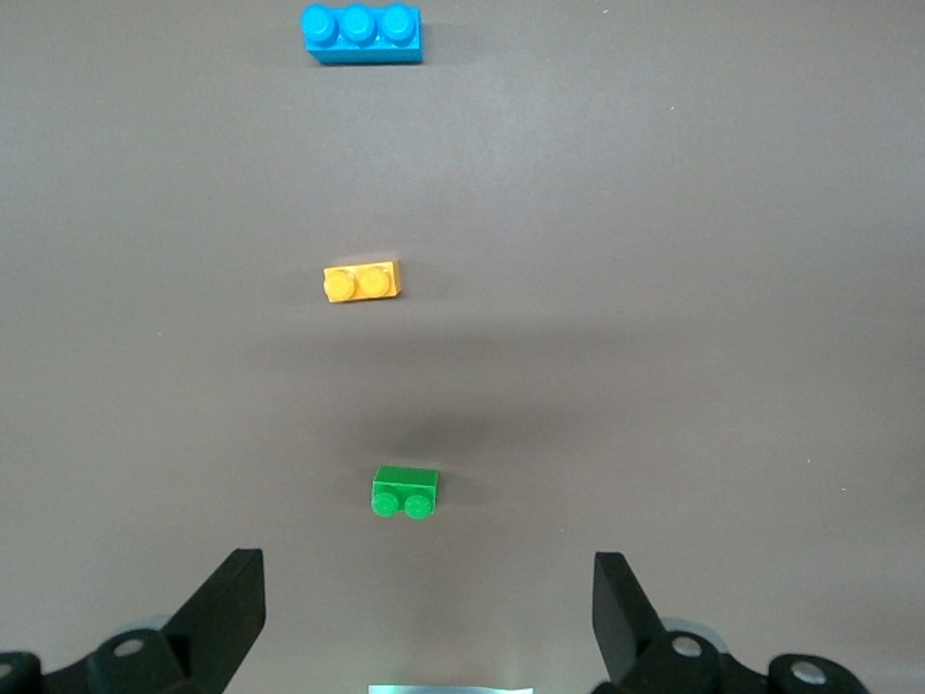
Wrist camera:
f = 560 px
What would you say the width of the green brick near (405,490) is in centimetres?
6.4 cm
what is distance of the yellow block to the camera
(Unit: centimetres)
50.8 cm
what is distance of the blue three-stud brick near (363,31) to the camera
(Unit: centimetres)
43.7 cm
